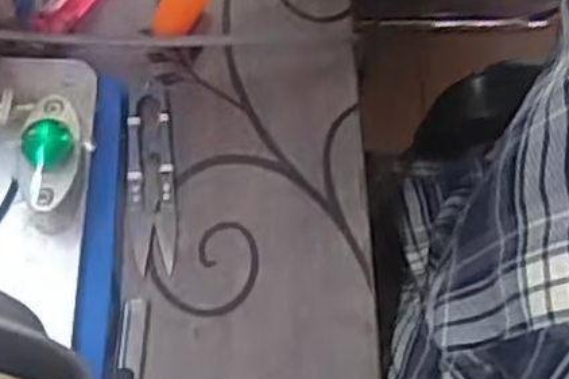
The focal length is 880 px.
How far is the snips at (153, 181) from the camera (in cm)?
43.5
